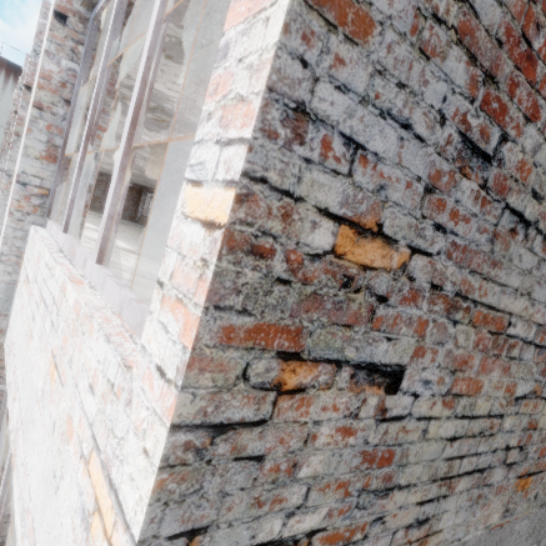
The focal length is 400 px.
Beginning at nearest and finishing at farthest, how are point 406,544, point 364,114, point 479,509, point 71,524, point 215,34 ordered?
point 364,114 → point 71,524 → point 406,544 → point 479,509 → point 215,34

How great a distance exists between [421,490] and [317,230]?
1.27 meters

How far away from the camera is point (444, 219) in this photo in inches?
49.7

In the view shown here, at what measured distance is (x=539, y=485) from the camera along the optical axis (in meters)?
2.42

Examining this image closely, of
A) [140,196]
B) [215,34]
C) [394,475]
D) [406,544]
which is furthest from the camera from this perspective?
[140,196]

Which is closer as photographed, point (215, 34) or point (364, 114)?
point (364, 114)

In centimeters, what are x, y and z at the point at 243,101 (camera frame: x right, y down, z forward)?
(-6, -37, 90)

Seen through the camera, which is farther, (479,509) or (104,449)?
(479,509)

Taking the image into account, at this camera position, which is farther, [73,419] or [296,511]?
[73,419]

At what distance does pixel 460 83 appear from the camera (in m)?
1.17

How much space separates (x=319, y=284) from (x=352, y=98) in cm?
45

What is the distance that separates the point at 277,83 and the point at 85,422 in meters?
1.25

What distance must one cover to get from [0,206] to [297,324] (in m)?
8.73

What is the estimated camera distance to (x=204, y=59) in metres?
5.27

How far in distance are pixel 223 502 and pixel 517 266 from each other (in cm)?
142

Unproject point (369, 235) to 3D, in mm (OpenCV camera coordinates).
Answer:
(263, -99, 1093)

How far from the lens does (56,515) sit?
1.45 meters

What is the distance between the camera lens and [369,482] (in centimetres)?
136

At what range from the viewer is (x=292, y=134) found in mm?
895

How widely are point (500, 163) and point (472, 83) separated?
0.31 m

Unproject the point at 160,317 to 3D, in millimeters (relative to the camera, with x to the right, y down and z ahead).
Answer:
(-289, 119, 1032)

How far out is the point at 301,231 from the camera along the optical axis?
963 millimetres

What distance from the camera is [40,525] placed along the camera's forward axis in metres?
1.62
